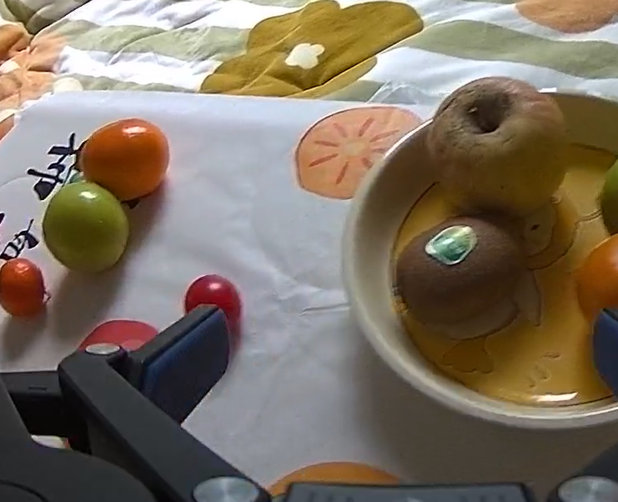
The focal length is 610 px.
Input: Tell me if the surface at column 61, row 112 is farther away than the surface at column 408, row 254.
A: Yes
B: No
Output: A: Yes
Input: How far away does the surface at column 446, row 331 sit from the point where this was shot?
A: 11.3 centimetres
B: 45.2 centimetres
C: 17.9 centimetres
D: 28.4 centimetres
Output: D: 28.4 centimetres
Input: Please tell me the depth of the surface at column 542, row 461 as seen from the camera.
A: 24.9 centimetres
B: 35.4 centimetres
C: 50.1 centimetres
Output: A: 24.9 centimetres
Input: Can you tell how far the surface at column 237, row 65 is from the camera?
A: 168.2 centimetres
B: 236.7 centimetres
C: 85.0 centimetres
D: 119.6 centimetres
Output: C: 85.0 centimetres
